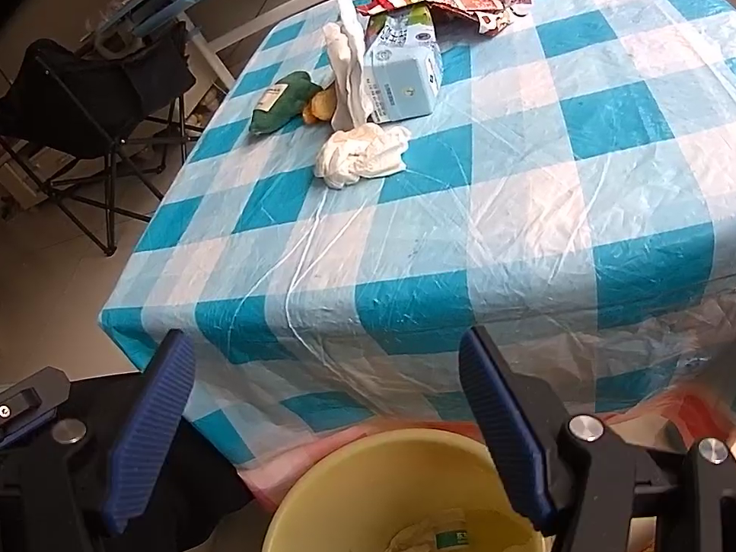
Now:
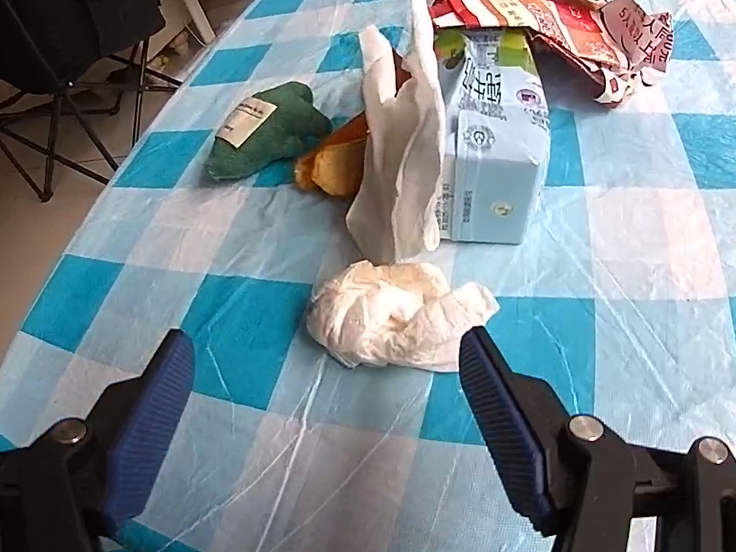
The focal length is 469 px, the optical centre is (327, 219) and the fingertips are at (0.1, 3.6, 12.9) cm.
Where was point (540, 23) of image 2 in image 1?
out of view
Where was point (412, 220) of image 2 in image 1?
[359, 105]
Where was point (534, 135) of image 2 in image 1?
[421, 50]
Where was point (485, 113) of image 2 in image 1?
[390, 46]
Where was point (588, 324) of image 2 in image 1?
[468, 135]
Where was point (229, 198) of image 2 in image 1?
[267, 144]
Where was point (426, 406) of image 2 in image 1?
[380, 192]
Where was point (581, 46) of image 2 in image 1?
[468, 4]
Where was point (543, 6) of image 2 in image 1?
out of view
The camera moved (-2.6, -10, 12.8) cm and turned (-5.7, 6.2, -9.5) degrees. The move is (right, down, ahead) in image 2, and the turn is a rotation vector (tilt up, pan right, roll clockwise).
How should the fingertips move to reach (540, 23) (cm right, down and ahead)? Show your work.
Same point in image 1: out of view, so can't triangulate
Depth ≈ 20.0 cm
Right of the camera ≈ 10.5 cm
Down from the camera ≈ -9.7 cm
From the fingertips = (right, down, depth) − fingertips = (10.5, -9.7, 20.0) − (0.1, 3.6, 12.9) = (10.4, -13.3, 7.1) cm
Between the fingers? no
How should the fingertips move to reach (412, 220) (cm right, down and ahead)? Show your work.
Same point in image 1: (359, 105)
Lens distortion: small
With the camera's turn undone = (359, 105) rotated by (5.7, -6.2, 9.5) degrees = (331, 58)
Parallax in y = 58 − 220 = -162 px
Pixels from centre = 58 − 219 = -161 px
Depth = (focal length × move down − pixels from centre × move ahead) / parallax = (469 × (-10) − (-161) × 12.8) / (-162) = (-4690 − (-2060.8)) / (-162) = -2629.2 / (-162) = 16.2 cm
Right of the camera = (x − centre x) × depth / focal length = (412 − 327) × 16.2 / 469 = 2.9 cm
Down from the camera = (y − centre y) × depth / focal length = (220 − 219) × 16.2 / 469 = 0.0 cm
From the fingertips = (right, down, depth) − fingertips = (2.9, 0.0, 16.2) − (0.1, 3.6, 12.9) = (2.8, -3.6, 3.3) cm
Between the fingers? no
